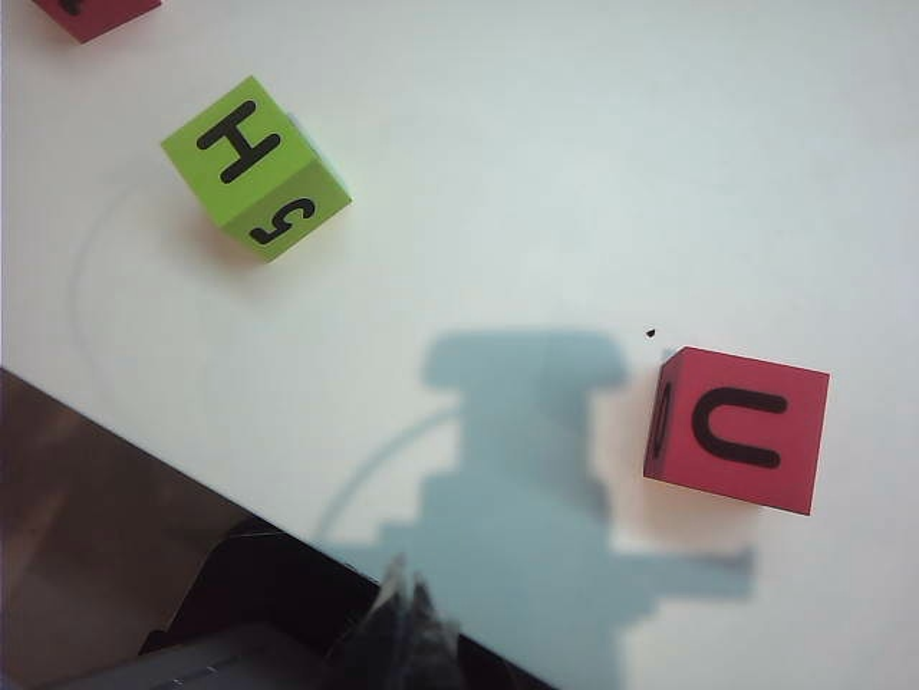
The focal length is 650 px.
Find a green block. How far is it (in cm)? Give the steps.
Position in the image: (250, 166)
Edges: (206, 209), (303, 136)
Size in pixels = √((303 − 206)² + (209 − 136)²) = 121 px
Real size ≈ 5.1 cm
Distance = focal length × real size ÷ size in pixels = 650 × 5.1 ÷ 121 = 27.4 cm
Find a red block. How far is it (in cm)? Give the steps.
Position in the image: (738, 420)
Edges: (725, 495), (751, 360)
Size in pixels = √((751 − 725)² + (495 − 360)²) = 137 px
Real size ≈ 4.9 cm
Distance = focal length × real size ÷ size in pixels = 650 × 4.9 ÷ 137 = 23.2 cm
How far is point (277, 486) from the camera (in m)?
0.302
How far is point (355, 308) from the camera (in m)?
0.312
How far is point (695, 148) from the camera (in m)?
0.304
